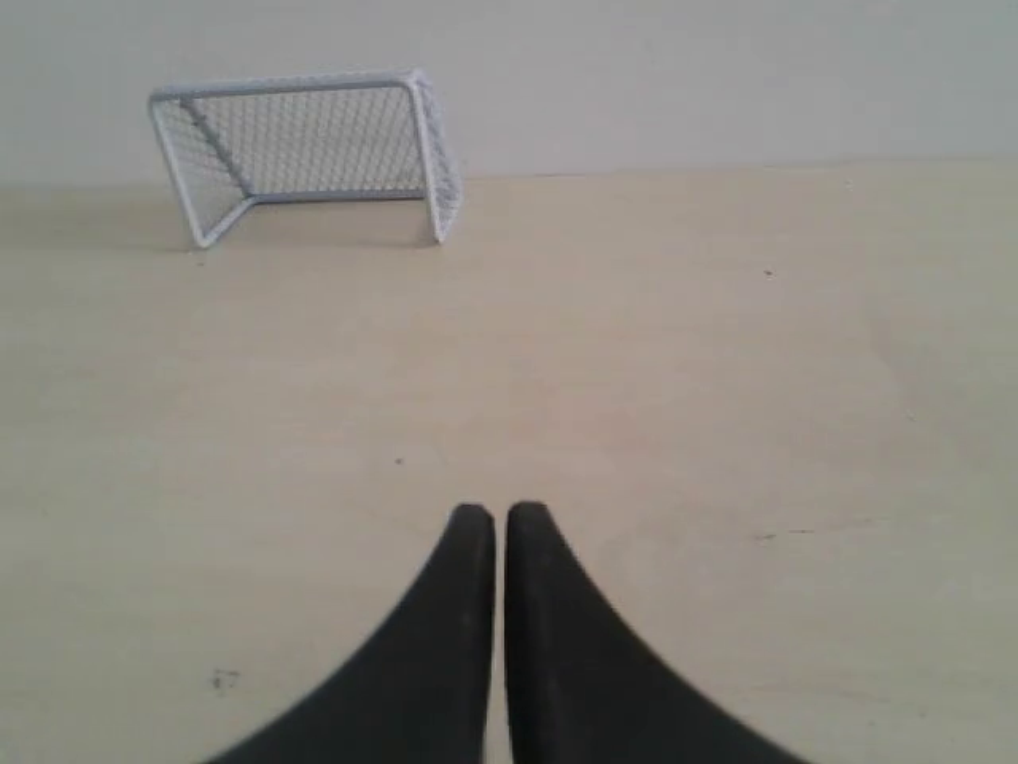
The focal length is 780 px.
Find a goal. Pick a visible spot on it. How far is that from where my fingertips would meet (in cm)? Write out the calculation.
Where the fingertips would meet: at (503, 557), depth ~ 12.0 cm
Goal: at (301, 152), depth ~ 67.1 cm
Forward = object depth - fingertip depth = 67.1 - 12.0 = 55.1 cm
Right of the fingertips ~ -17.5 cm
Down from the fingertips ~ -20.0 cm
Total distance = sqrt(forward**2 + right**2 + down**2) = sqrt(55.1**2 + (-17.5)**2 + (-20.0)**2) = 61.2 cm
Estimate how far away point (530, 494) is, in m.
0.371
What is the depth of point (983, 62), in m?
0.578
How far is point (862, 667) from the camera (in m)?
0.284
